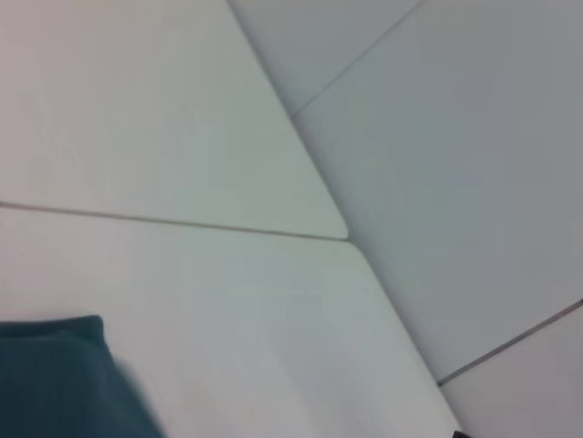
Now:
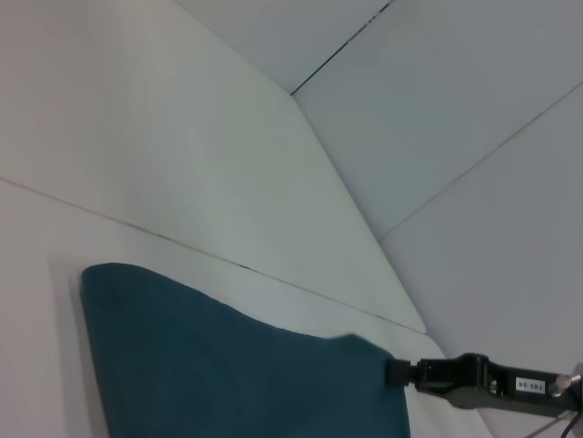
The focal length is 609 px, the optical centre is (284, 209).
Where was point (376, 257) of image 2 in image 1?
[283, 141]
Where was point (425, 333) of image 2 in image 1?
[345, 239]
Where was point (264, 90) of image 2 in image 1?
out of view
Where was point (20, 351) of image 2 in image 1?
out of view
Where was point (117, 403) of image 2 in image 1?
out of view
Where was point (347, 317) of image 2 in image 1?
[209, 247]
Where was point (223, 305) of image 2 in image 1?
out of view
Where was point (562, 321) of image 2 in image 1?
[518, 216]
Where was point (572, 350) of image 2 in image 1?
[530, 254]
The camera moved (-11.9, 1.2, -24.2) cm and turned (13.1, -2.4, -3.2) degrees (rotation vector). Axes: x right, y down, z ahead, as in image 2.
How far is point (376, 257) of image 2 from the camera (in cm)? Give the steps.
Match in image 1: (283, 141)
Lens distortion: small
Corrected for the turn = (283, 141) rotated by (-13.1, 2.4, 3.2) degrees = (309, 282)
Disparity in x = 309 - 376 = -67 px
Pixels from centre = 309 - 284 = 25 px
Depth = (focal length * move right - pixels from centre * move ahead) / disparity = (609 * (-11.9) - 25 * (-24.2)) / (-67) = (-7247.1 - (-605)) / (-67) = -6642.1 / (-67) = 99.1 cm
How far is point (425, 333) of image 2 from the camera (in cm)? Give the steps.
Match in image 1: (345, 239)
Lens distortion: small
Corrected for the turn = (345, 239) rotated by (-13.1, 2.4, 3.2) degrees = (368, 388)
Disparity in x = 368 - 425 = -57 px
Pixels from centre = 368 - 284 = 84 px
Depth = (focal length * move right - pixels from centre * move ahead) / disparity = (609 * (-11.9) - 84 * (-24.2)) / (-57) = (-7247.1 - (-2032.8)) / (-57) = -5214.3 / (-57) = 91.5 cm
